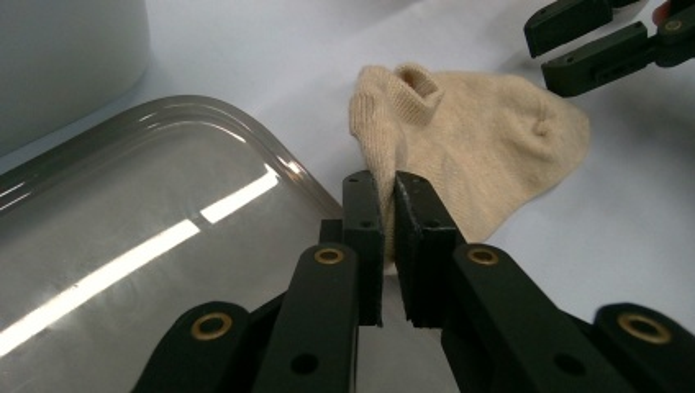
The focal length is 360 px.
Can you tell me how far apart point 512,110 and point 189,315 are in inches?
6.47

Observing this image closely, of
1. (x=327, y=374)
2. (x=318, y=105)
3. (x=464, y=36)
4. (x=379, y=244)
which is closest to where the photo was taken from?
(x=327, y=374)

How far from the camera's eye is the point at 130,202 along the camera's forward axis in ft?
0.391

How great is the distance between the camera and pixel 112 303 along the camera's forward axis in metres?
0.107

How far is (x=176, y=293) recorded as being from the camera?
11.3cm

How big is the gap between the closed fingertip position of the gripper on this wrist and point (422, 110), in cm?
4.6

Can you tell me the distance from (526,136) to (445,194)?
62 millimetres

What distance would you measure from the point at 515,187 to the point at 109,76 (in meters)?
0.171

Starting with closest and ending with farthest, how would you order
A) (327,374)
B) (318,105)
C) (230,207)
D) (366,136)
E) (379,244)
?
(327,374), (379,244), (366,136), (230,207), (318,105)

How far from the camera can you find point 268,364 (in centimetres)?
4.8

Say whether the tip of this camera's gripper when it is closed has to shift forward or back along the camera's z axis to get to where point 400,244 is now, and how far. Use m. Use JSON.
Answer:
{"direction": "back", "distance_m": 0.021}

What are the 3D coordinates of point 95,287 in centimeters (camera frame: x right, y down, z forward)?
(-7.6, 2.8, 10.7)

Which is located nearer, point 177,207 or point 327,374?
point 327,374

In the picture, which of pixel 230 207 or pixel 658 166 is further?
pixel 658 166

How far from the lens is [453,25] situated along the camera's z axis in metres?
0.204

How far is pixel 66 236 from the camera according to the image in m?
0.110

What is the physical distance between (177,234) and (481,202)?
0.121 meters

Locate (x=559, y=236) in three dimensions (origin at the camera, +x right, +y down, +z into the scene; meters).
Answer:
(0.102, 0.020, 0.169)

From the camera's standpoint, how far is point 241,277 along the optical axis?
121 mm

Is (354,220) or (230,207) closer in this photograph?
(354,220)

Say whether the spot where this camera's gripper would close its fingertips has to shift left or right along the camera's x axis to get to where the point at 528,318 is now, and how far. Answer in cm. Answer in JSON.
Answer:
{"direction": "right", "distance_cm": 1.8}

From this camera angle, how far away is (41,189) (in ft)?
0.371

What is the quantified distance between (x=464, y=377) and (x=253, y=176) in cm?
9.8

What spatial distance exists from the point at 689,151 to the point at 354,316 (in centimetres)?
27.8

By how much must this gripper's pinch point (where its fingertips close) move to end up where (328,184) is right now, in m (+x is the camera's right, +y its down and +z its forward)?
(-0.018, -0.011, 0.031)

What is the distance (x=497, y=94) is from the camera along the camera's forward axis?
0.558 feet

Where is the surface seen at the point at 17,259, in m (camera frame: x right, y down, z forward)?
(-0.098, 0.019, 0.105)
